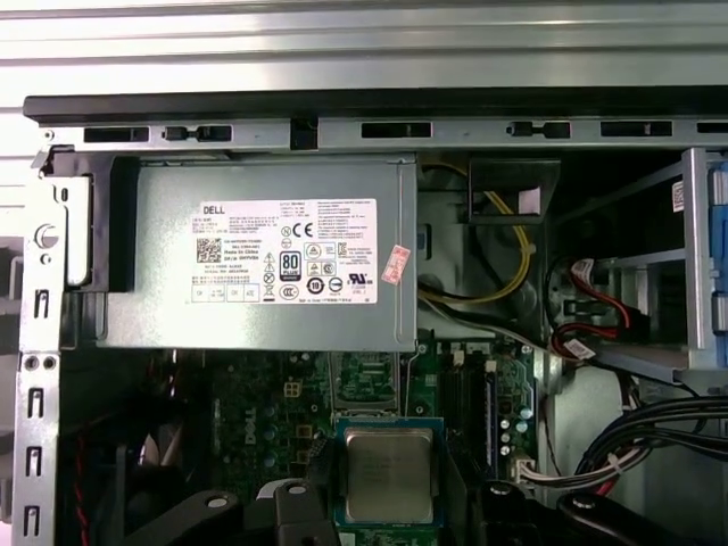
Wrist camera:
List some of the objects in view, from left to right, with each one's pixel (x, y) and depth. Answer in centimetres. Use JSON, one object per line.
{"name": "red cable", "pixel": [80, 511], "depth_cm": 17.7}
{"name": "green computer motherboard", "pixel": [270, 408], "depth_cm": 31.5}
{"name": "yellow cable", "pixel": [522, 271], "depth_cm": 26.0}
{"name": "red cable", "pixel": [603, 331], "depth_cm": 25.8}
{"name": "black cable bundle", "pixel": [638, 429], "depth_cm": 25.2}

